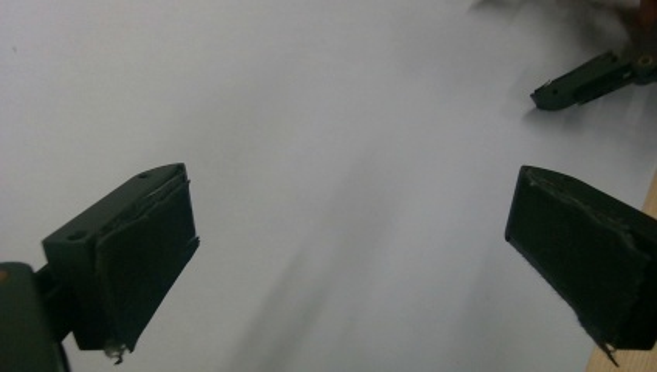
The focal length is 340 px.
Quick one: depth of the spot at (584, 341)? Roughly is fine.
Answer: It's roughly 15 cm from the lens.
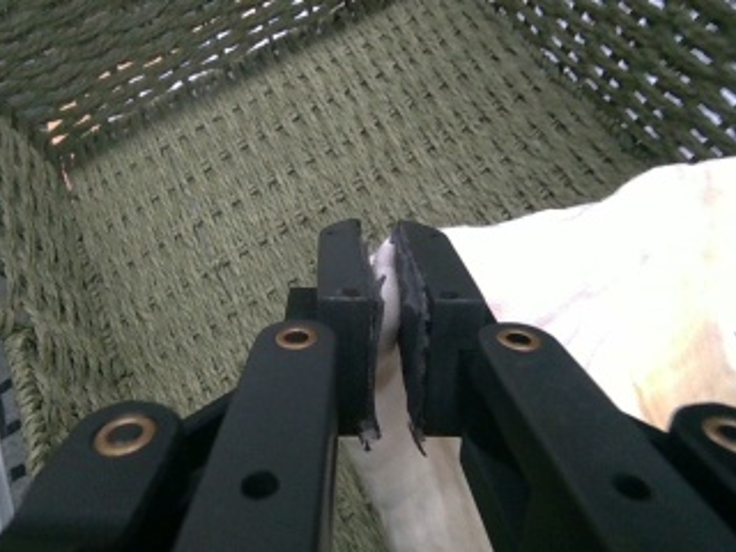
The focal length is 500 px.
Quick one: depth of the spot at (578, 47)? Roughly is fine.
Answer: It's roughly 22 cm from the lens.
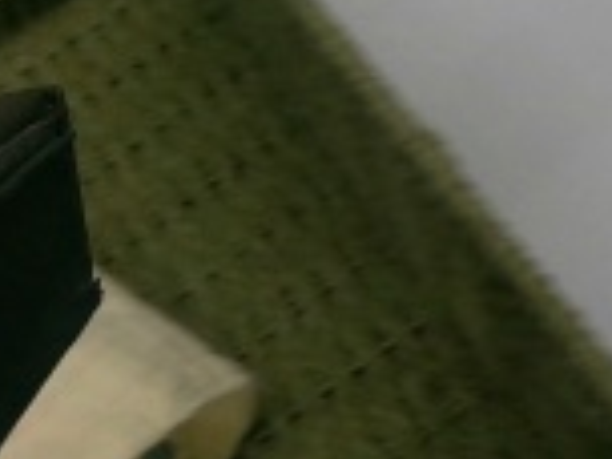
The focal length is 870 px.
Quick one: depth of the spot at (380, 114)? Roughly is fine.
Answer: It's roughly 15 cm from the lens.
